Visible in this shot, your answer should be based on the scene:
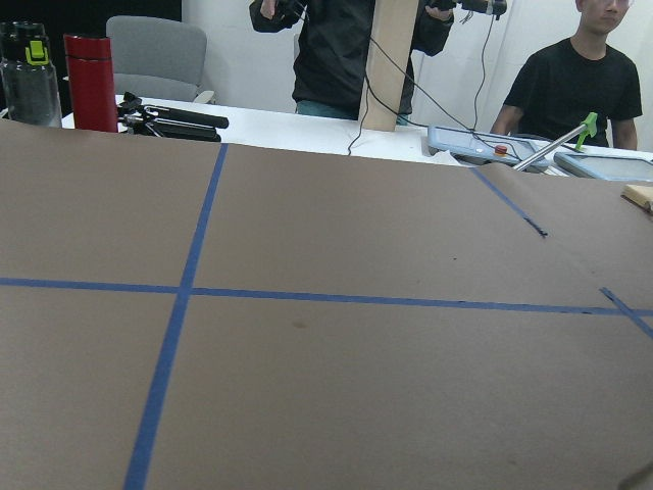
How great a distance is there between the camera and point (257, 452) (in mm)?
263

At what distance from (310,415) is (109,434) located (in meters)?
0.114

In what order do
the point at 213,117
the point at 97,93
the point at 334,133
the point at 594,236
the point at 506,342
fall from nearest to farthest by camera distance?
the point at 506,342, the point at 594,236, the point at 97,93, the point at 213,117, the point at 334,133

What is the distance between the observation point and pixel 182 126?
0.939m

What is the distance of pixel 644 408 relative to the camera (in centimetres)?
33.2

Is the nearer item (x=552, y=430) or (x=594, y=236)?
(x=552, y=430)

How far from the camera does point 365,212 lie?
569mm

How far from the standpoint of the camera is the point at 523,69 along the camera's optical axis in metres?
1.912

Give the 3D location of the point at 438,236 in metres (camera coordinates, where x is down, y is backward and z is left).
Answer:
(-0.013, -0.538, -0.126)

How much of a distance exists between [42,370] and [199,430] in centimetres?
11.1

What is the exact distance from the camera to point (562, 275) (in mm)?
494

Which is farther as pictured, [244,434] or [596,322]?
[596,322]

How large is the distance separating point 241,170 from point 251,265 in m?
0.242

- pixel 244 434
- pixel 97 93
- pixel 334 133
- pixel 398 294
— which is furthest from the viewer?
pixel 334 133

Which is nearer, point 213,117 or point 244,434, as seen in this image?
point 244,434

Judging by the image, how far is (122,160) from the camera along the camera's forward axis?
24.26 inches

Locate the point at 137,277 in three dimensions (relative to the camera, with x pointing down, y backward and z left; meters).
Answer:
(0.024, -0.394, 0.158)

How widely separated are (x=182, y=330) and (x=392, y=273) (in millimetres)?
203

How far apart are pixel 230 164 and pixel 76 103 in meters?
0.283

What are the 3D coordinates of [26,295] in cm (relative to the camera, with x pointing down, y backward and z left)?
(3.6, -35.4, 22.6)

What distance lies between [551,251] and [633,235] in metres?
0.164

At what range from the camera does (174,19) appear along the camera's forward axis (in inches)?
85.68

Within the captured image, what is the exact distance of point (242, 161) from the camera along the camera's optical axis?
0.671 m
